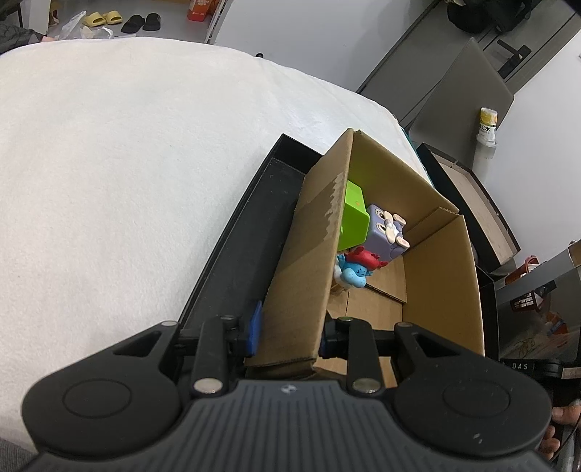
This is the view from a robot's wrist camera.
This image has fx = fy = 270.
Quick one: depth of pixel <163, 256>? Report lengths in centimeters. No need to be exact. 19
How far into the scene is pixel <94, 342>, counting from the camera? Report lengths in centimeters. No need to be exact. 14
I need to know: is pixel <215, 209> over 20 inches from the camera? No
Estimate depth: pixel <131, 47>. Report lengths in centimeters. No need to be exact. 30
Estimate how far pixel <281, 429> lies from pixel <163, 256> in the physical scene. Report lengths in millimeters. 174
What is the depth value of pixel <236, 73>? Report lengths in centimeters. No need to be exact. 37
